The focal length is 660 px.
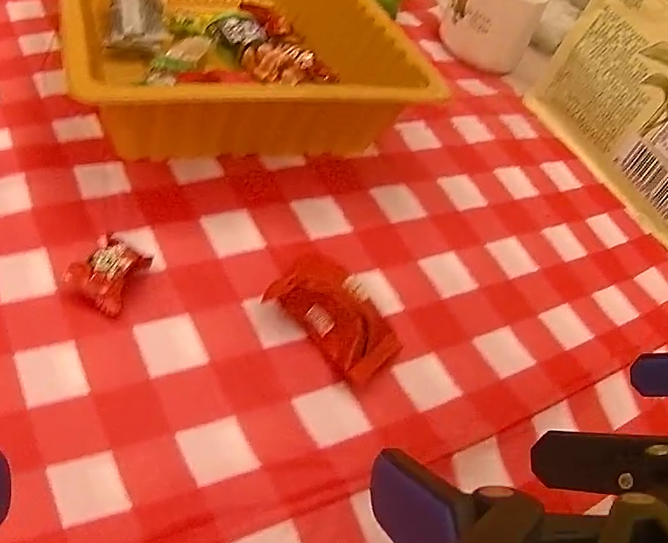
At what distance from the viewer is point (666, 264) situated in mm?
450

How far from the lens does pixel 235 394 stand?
0.280 metres

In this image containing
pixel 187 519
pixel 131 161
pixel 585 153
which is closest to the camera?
pixel 187 519

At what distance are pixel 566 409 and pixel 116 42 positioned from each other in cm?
36.3

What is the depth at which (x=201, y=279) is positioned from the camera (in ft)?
1.033

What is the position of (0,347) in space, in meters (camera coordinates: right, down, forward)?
(-0.144, 0.033, 0.256)

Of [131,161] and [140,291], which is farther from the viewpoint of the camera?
[131,161]

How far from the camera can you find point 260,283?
325 millimetres

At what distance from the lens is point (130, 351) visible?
10.91 inches

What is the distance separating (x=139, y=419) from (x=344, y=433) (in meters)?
0.089

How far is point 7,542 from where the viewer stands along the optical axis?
20.4cm

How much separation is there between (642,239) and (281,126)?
29.2cm

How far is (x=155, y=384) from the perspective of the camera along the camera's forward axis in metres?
0.270

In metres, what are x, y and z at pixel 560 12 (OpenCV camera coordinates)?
(0.265, -0.284, 0.662)

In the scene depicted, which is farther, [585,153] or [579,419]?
[585,153]

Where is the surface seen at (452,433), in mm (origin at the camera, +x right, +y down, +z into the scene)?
(57, 74, 297)

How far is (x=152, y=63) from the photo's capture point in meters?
0.409

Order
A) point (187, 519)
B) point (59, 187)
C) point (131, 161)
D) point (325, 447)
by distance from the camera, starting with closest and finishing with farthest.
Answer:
point (187, 519), point (325, 447), point (59, 187), point (131, 161)

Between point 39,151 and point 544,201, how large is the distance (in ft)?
1.106

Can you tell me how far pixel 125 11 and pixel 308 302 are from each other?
10.71 inches

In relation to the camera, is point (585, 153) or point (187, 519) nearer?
point (187, 519)

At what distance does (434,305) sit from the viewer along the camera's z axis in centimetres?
35.3

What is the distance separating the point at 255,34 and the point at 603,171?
0.298 meters
